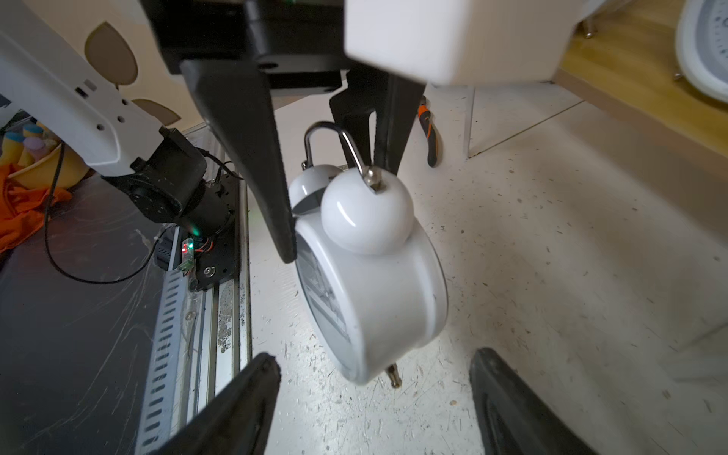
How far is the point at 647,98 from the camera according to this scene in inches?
5.88

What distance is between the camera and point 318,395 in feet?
0.835

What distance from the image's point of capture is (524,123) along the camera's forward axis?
0.369 meters

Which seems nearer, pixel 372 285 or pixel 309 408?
pixel 372 285

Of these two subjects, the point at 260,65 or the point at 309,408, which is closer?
the point at 260,65

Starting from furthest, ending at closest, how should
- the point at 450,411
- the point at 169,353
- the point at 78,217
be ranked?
the point at 78,217, the point at 169,353, the point at 450,411

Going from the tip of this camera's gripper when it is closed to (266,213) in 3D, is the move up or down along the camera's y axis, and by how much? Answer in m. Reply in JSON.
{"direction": "up", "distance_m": 0.054}

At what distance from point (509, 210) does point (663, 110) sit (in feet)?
0.557

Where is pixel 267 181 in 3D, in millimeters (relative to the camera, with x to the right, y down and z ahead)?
(-39, -14, 95)

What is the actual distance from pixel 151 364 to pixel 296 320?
185 mm

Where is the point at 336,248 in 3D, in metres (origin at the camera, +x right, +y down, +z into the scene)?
(-0.013, 0.009, 0.098)

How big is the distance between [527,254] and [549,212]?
5.9cm

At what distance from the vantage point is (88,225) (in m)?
0.470

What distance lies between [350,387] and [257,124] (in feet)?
0.813

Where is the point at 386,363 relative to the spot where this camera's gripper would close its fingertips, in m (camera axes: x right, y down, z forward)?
(0.006, 0.001, 0.006)

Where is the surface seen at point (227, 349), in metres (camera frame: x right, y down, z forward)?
(-0.169, 0.139, 0.300)

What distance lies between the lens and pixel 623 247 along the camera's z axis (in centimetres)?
25.9

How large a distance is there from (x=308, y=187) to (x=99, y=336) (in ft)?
1.412

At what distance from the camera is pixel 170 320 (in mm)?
331

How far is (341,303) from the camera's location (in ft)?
0.301

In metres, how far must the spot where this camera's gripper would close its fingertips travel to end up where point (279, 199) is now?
0.070

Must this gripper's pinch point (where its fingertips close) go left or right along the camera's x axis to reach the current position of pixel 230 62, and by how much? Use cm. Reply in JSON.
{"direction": "left", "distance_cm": 4.3}

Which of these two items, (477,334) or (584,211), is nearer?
(477,334)

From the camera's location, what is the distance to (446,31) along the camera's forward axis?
0.136ft

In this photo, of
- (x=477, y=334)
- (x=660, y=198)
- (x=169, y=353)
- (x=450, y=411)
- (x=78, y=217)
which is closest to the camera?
(x=450, y=411)

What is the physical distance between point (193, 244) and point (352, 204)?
1.242ft

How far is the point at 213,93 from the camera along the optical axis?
7.6cm
